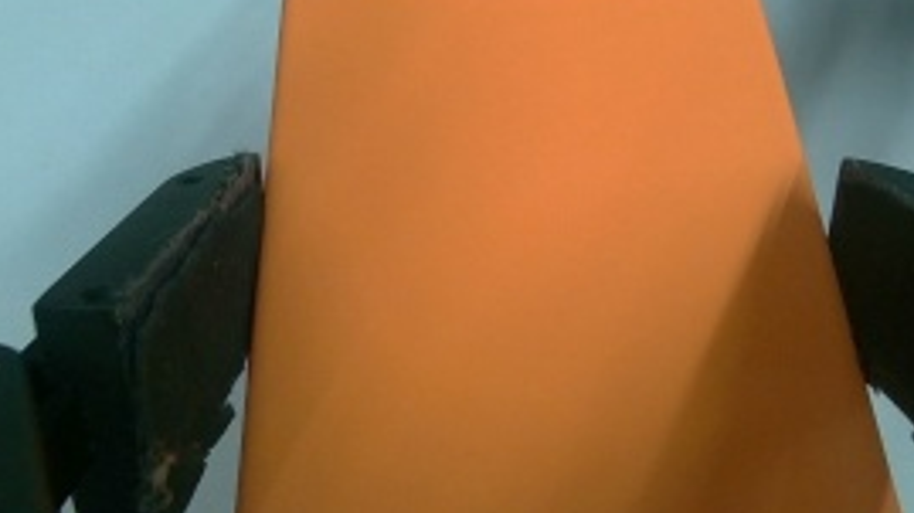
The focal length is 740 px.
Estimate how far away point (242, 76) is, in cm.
22.3
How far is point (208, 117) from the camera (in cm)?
21.5
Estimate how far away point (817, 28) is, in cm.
27.0
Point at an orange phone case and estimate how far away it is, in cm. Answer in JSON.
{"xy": [555, 382], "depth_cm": 7.7}
